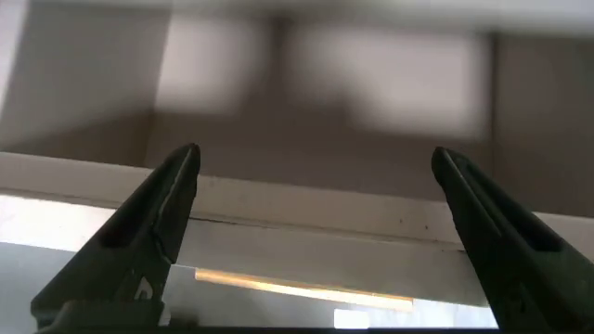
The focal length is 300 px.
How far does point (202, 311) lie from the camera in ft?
2.045

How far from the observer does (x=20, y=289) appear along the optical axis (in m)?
0.669
